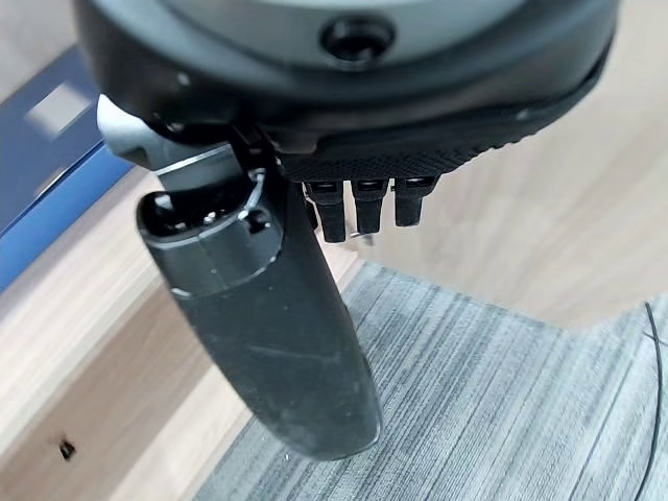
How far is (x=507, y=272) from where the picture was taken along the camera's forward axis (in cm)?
53.5

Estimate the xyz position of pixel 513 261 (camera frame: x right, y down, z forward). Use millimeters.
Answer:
(283, 0, 497)

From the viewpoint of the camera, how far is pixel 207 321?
84mm

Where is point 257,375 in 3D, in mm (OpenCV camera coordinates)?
(-24, 35, 98)

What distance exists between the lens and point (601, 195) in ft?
1.070

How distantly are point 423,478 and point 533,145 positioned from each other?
57.0 centimetres

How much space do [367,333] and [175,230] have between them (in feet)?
2.064

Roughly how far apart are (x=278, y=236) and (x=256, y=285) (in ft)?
0.046

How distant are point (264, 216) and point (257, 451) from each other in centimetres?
67.1

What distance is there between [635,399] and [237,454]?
0.758 meters

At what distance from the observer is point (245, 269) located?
0.075 metres

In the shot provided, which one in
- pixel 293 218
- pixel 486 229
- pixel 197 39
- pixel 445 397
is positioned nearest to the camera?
pixel 197 39

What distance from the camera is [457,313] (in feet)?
2.180

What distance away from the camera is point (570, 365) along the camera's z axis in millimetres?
609

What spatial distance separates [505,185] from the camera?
365mm

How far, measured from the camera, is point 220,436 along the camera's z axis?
59.9 cm

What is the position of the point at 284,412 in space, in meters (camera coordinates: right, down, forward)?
(-0.017, 0.053, 0.110)

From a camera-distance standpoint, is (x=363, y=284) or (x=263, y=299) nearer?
(x=263, y=299)

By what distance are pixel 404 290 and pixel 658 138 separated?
0.481 m

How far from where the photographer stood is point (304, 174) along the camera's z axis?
0.073 m

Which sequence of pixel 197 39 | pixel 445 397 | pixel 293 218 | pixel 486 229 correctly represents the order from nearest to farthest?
pixel 197 39, pixel 293 218, pixel 486 229, pixel 445 397

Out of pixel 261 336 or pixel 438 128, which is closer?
pixel 438 128

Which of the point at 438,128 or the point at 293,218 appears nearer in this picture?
the point at 438,128
